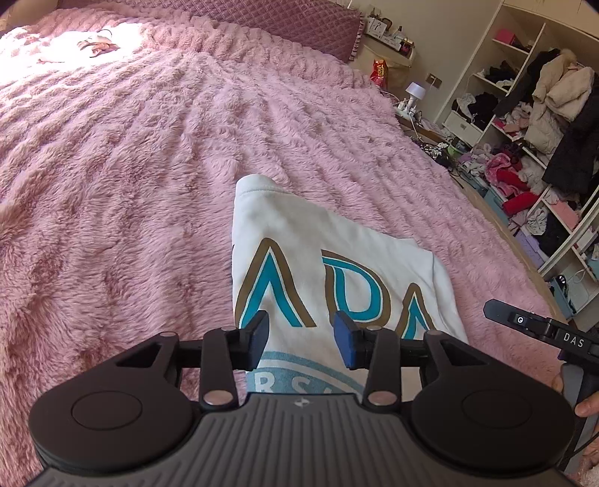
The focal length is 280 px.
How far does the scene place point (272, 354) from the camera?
18.1cm

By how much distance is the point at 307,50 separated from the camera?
1308mm

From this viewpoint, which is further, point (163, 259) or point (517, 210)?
point (517, 210)

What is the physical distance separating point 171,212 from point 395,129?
37.61 inches

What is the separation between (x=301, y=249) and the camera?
0.854 ft

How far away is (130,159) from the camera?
29.7 centimetres

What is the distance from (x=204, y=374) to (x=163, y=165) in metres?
0.321

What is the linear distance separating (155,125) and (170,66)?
0.520 metres

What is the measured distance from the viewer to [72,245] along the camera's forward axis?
0.618 ft

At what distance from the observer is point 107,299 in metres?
0.175

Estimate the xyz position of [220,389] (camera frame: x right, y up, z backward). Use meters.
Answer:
(-0.020, -0.035, -0.063)

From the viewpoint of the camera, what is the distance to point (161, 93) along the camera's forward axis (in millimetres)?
488

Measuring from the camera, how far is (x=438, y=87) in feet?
6.511

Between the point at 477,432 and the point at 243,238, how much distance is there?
9.08 inches

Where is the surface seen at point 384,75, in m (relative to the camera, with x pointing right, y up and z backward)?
(0.529, 1.095, -1.450)

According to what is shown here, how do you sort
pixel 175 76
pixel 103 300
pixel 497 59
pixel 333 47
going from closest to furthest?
pixel 103 300
pixel 175 76
pixel 333 47
pixel 497 59

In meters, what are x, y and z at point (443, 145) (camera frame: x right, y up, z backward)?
(0.718, 0.524, -1.199)

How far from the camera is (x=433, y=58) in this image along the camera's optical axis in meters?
1.752

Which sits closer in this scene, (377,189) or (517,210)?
(377,189)

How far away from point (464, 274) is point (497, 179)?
1.884 m

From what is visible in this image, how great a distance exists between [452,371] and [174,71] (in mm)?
903

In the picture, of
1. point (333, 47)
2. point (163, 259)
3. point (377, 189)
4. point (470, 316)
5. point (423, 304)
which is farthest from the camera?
point (333, 47)

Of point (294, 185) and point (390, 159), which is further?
point (390, 159)
